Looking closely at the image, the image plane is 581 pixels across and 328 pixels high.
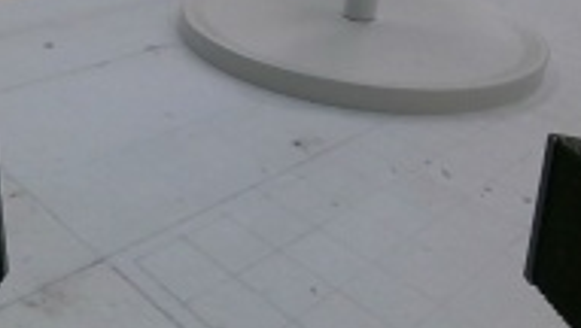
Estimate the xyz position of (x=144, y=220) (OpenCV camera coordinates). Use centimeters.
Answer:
(-5.1, 1.9, 22.4)

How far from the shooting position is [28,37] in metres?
0.35

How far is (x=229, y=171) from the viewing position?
25.8 cm

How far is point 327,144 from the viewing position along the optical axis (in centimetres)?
28.7

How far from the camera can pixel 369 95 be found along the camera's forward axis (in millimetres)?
317

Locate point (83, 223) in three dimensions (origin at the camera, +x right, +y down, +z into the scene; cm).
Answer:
(-7.0, 2.0, 21.8)

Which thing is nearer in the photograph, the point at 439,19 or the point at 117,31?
the point at 117,31

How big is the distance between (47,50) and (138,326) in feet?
0.69

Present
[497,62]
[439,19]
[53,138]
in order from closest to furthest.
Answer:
[53,138], [497,62], [439,19]

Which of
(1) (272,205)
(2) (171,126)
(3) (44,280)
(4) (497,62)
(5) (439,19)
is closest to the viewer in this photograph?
(3) (44,280)

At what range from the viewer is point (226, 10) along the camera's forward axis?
39.0 centimetres

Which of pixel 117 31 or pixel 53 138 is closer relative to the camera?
pixel 53 138

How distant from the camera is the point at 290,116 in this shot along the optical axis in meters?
0.31

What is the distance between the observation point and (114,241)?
21.2cm

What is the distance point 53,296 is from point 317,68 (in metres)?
0.18

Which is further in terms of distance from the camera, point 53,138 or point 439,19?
point 439,19

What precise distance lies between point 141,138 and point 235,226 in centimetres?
7.0

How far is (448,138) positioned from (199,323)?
16.3 centimetres

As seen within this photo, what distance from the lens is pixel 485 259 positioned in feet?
0.76

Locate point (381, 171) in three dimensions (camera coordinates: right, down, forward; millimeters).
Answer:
(35, 3, 272)

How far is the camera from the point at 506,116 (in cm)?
33.3

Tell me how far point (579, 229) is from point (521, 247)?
5.81 inches

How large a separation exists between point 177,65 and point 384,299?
0.608 feet
